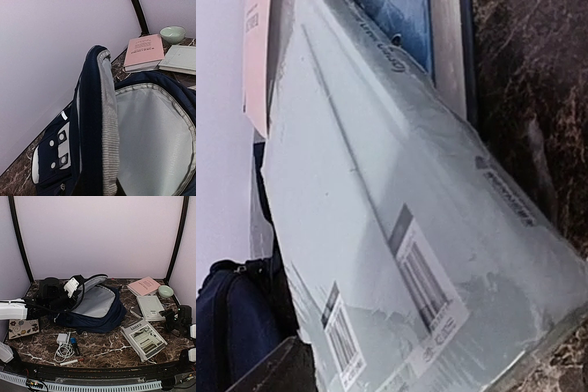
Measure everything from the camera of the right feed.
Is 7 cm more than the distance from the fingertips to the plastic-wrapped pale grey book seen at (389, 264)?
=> Yes.
